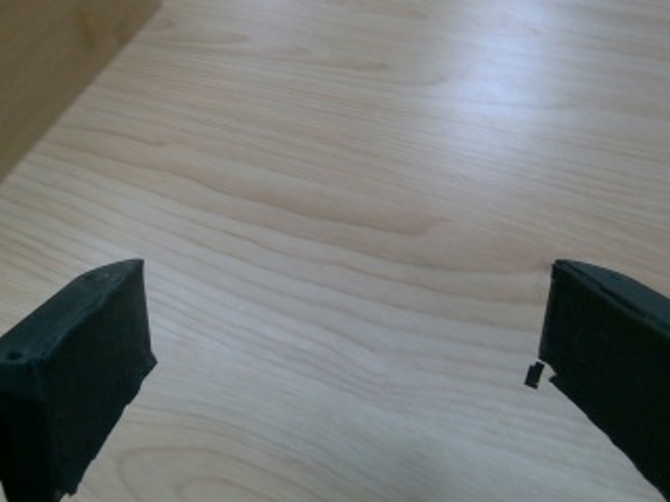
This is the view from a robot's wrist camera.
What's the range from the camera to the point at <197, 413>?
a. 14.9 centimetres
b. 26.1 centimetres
a
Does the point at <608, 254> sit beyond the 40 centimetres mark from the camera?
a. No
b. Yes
a
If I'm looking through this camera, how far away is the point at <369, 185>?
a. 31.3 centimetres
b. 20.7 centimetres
b
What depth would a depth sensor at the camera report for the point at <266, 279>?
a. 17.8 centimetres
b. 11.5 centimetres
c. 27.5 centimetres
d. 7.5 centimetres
a
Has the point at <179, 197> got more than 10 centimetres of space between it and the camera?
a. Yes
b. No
a
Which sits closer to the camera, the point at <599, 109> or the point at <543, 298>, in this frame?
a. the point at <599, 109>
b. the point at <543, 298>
b
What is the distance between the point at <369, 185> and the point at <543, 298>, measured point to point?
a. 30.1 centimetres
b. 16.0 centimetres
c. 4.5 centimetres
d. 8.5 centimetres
d
